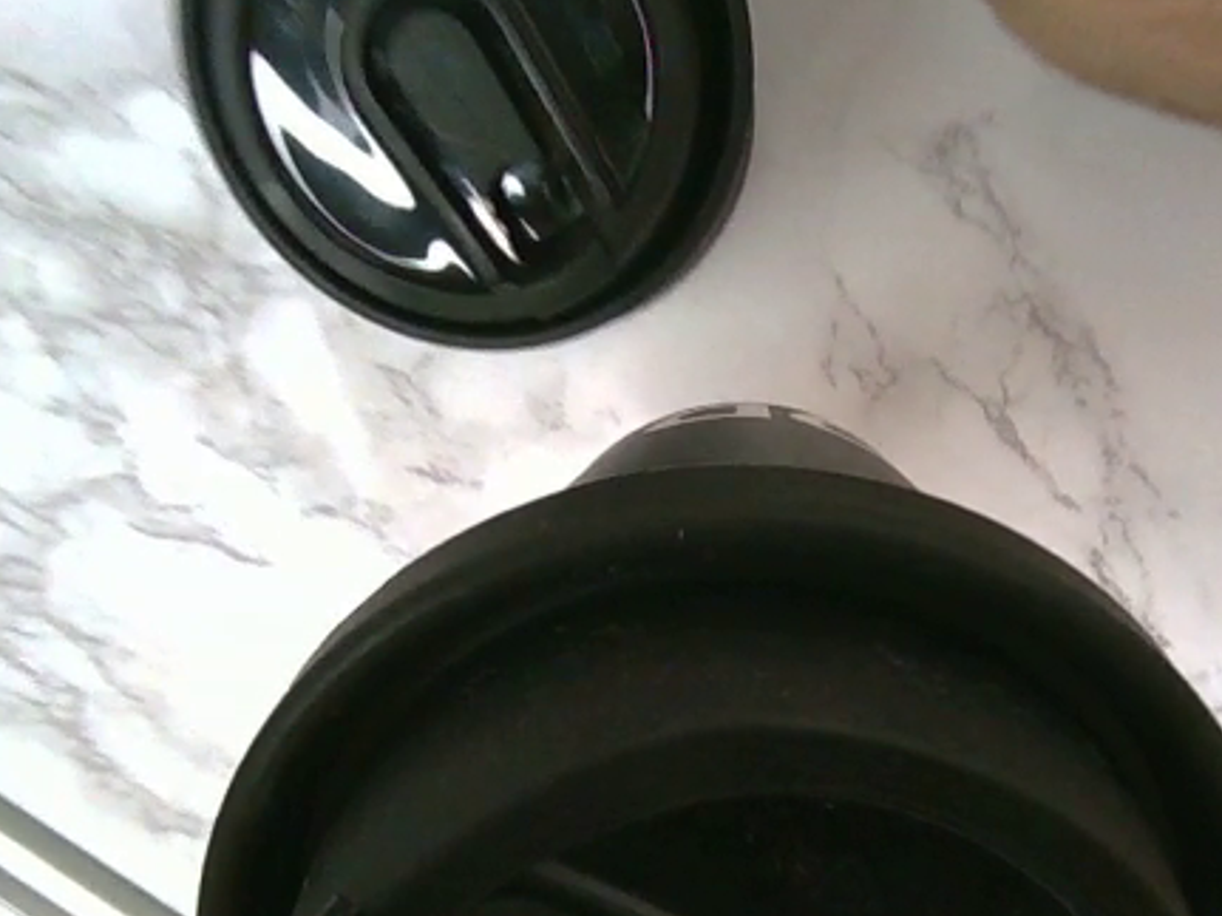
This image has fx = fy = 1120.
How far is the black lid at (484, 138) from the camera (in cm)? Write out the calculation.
Real size ≈ 8.4 cm
Opposite edges: (208, 138), (749, 138)
Size in the image = 749 - 208 = 541 px
Depth = focal length · real size / size in the image = 1120 · 8.4 / 541 = 17.4 cm
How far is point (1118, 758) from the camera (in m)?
0.08
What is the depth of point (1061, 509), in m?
0.25
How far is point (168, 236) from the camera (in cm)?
24.6
